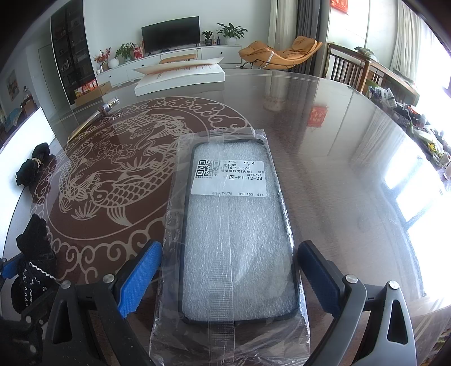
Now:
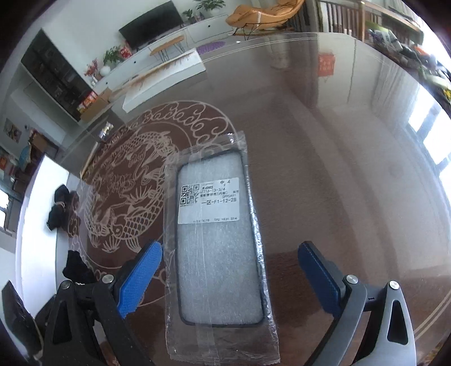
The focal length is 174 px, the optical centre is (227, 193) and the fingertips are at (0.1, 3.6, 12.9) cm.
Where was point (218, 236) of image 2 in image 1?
[242, 210]
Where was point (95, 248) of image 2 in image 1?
[62, 213]
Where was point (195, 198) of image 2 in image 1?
[215, 172]
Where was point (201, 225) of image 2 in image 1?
[221, 198]
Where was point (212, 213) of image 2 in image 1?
[236, 187]
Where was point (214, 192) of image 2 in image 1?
[237, 169]
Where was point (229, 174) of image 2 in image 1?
[252, 157]
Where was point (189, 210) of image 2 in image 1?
[207, 181]
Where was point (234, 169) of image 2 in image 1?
[258, 154]
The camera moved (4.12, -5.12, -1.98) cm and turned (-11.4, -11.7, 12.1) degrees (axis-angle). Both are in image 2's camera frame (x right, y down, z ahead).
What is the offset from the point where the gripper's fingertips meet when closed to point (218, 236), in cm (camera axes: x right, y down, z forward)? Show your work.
In image 1: (242, 210)
Lens distortion: small
Corrected for the turn = (242, 210) rotated by (11.4, 11.7, -12.1) degrees = (279, 168)
Shift in y = 168 - 236 = -68 px
Pixels from centre = 168 - 193 = -25 px
Depth = (focal length * move down - pixels from centre * move ahead) / shift = (174 * (-5.12) - (-25) * (-1.98)) / (-68) = (-890.88 - 49.5) / (-68) = -940.38 / (-68) = 13.8 cm
Right of the camera = (x - centre x) * depth / focal length = (218 - 227) * 13.8 / 174 = -0.7 cm
Down from the camera = (y - centre y) * depth / focal length = (236 - 193) * 13.8 / 174 = 3.4 cm
Offset = (right, down, depth) - fingertips = (-0.7, 3.4, 13.8) - (0.1, 3.6, 12.9) = (-0.8, -0.2, 0.9) cm
Between the fingers? maybe
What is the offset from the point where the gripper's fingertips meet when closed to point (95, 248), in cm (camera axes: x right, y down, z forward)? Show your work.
In image 1: (62, 213)
Lens distortion: large, but it has little effect on this depth
Corrected for the turn = (62, 213) rotated by (11.4, 11.7, -12.1) degrees = (124, 203)
Shift in y = 203 - 248 = -45 px
Pixels from centre = 203 - 193 = 10 px
Depth = (focal length * move down - pixels from centre * move ahead) / shift = (174 * (-5.12) - 10 * (-1.98)) / (-45) = (-890.88 - (-19.8)) / (-45) = -871.08 / (-45) = 19.4 cm
Right of the camera: about -19.8 cm
Down from the camera: about 8.2 cm
Offset = (right, down, depth) - fingertips = (-19.8, 8.2, 19.4) - (0.1, 3.6, 12.9) = (-19.9, 4.6, 6.5) cm
Between the fingers? no
